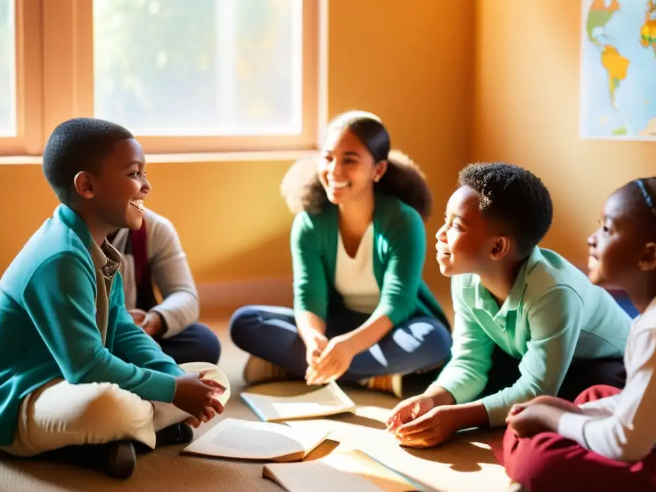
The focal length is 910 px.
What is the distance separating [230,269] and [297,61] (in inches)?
34.0

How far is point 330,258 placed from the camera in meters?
2.47

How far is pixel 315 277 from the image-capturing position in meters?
2.45

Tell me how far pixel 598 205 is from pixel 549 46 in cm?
63

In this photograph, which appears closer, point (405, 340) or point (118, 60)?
point (405, 340)

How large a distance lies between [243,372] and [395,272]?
497 mm

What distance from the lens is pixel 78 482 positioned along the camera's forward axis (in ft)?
5.66

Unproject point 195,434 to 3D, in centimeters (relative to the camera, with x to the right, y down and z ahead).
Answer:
(-29, 42, 202)

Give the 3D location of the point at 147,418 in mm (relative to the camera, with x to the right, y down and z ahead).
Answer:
(-360, 343, 1814)

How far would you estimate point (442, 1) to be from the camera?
3.71m

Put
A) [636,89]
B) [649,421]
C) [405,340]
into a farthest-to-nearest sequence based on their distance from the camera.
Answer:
1. [636,89]
2. [405,340]
3. [649,421]

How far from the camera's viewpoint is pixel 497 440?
1964 millimetres

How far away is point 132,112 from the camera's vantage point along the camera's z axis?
11.3 feet

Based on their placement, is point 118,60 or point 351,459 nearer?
point 351,459

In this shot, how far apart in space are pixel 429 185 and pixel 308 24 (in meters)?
0.84

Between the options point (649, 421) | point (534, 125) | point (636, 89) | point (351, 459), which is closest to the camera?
point (649, 421)

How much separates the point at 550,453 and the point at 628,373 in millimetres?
192

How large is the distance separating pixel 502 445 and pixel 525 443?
33cm

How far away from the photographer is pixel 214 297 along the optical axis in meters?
3.48

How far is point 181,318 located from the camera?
239cm

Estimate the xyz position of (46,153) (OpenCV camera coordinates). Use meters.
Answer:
(-0.57, -0.19, 1.86)

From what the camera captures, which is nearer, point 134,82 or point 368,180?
point 368,180

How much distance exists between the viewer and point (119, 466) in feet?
5.66
